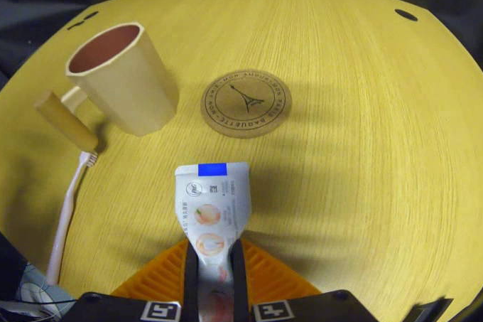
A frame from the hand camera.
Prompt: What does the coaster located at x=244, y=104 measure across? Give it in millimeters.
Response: 89

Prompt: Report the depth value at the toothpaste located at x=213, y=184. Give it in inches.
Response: 5.1

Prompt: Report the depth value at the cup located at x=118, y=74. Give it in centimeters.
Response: 15.3

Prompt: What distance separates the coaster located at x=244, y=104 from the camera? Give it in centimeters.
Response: 21.4

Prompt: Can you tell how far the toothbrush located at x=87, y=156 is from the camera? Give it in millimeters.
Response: 209

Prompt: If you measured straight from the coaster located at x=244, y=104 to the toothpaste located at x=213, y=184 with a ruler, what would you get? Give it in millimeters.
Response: 114

